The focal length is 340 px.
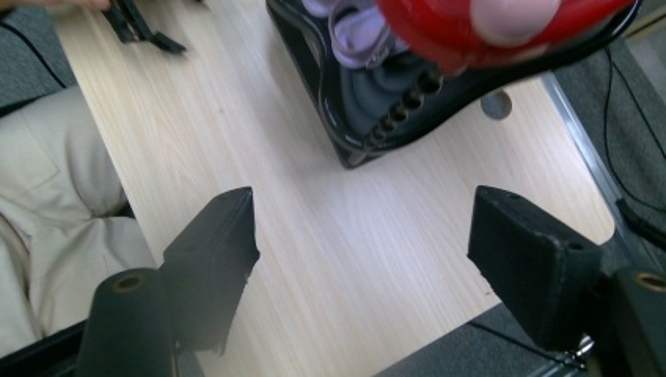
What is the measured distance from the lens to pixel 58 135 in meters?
0.493

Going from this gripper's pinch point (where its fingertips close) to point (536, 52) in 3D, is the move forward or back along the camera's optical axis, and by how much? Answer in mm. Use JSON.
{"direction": "forward", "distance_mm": 39}

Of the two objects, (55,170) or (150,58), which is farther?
(55,170)

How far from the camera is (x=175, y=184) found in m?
0.436

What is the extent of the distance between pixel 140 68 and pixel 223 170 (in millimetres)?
174

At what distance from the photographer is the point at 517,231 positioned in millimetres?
79

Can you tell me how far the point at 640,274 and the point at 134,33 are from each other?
49.1cm

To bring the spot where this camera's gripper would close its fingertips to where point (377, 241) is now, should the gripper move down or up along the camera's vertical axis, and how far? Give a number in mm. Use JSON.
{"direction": "down", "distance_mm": 64}

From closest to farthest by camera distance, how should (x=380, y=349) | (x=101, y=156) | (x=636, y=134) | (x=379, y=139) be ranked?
(x=379, y=139) < (x=380, y=349) < (x=101, y=156) < (x=636, y=134)

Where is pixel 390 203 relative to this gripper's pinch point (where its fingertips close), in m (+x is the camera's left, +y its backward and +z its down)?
(-0.069, -0.349, 0.014)

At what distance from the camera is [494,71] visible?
0.321 metres

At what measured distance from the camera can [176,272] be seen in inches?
2.59

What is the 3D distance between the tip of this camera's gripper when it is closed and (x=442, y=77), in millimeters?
116

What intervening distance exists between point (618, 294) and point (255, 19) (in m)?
0.504

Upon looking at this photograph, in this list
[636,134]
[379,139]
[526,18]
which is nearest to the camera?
[526,18]

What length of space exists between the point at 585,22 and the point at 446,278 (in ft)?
1.226

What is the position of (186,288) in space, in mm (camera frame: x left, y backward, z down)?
(28, -66, 20)

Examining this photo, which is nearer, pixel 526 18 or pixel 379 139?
pixel 526 18

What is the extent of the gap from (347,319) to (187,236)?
40.1 centimetres

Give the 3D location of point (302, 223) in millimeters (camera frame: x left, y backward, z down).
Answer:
(39, -447, 47)

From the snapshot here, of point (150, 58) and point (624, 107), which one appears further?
point (624, 107)

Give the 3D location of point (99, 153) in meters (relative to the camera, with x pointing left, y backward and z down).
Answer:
(0.359, -0.522, -0.053)

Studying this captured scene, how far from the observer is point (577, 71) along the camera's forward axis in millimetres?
1283

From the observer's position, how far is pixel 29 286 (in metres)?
0.441

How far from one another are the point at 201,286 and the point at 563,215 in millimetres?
551

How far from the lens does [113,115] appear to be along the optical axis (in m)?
0.436

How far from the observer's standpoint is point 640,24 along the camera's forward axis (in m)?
1.135
